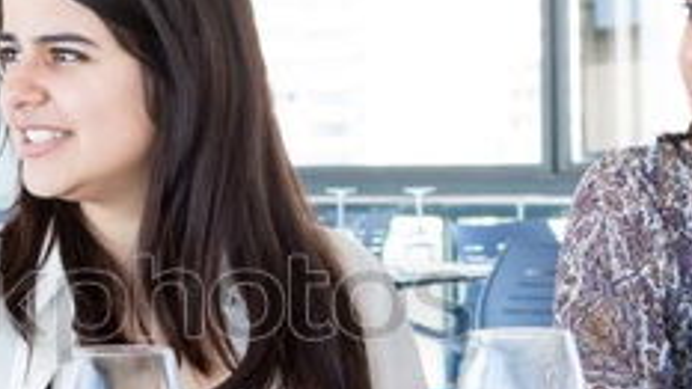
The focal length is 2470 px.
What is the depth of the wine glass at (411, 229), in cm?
834.4
